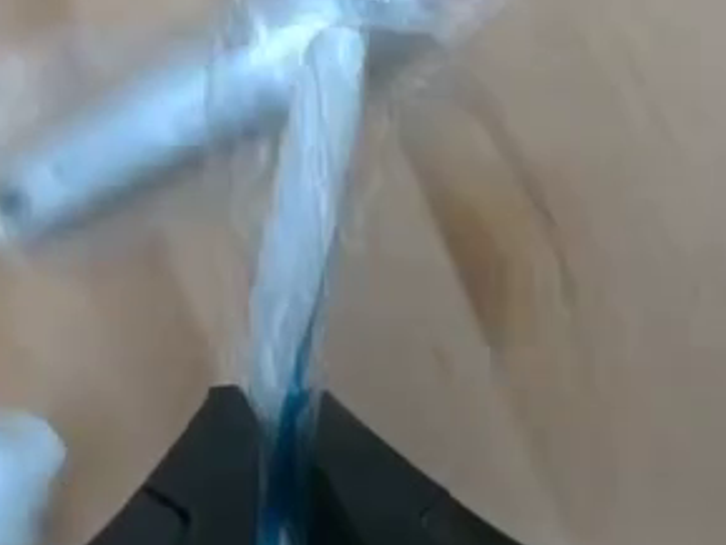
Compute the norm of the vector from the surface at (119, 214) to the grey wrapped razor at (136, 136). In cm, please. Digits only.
1.6
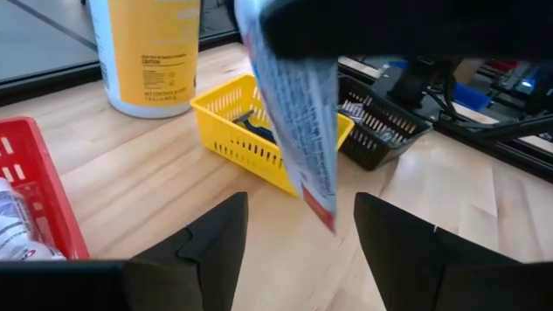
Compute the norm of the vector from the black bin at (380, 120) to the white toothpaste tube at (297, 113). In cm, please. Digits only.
37.1
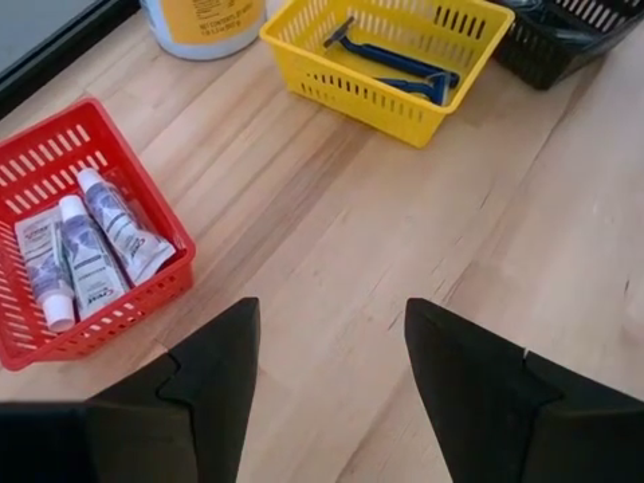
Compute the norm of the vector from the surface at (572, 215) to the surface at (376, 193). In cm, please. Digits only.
13.4
